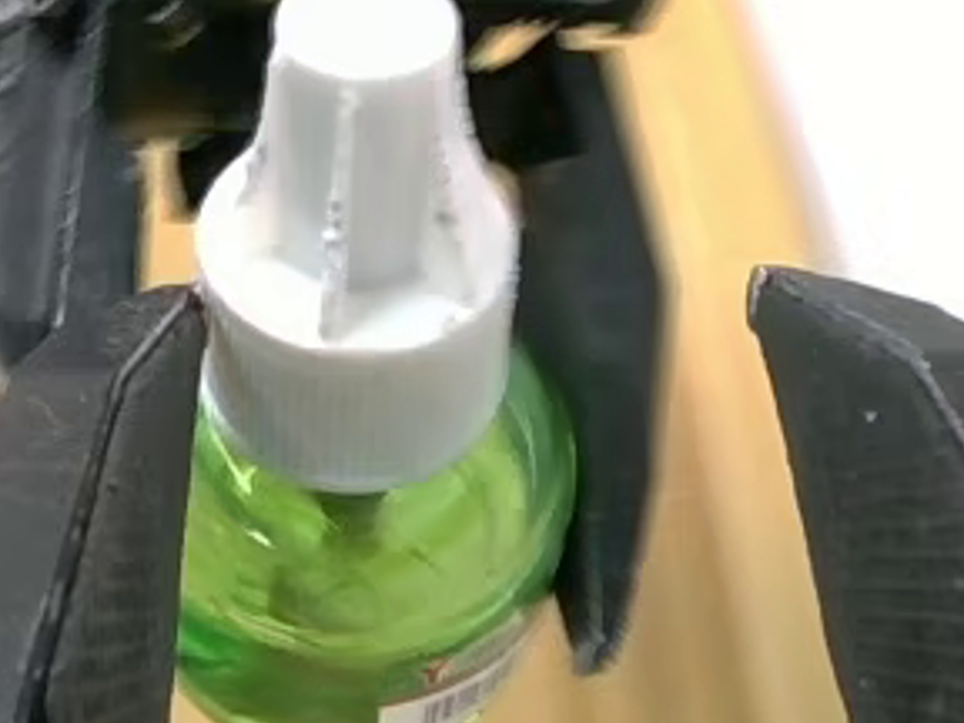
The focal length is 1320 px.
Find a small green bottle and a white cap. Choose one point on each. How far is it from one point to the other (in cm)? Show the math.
Small green bottle: at (386, 456), depth ≈ 11.0 cm
White cap: at (356, 239), depth ≈ 10.2 cm
Difference across the image ≈ 1.9 cm
Depth difference = 11.0 - 10.2 = 0.8 cm
Straight-line distance = √(difference across the image² + depth difference²) = √(1.9² + 0.8²) = 2.1 cm
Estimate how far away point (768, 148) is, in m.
0.481
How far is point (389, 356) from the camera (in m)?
0.102
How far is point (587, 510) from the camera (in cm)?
13.2
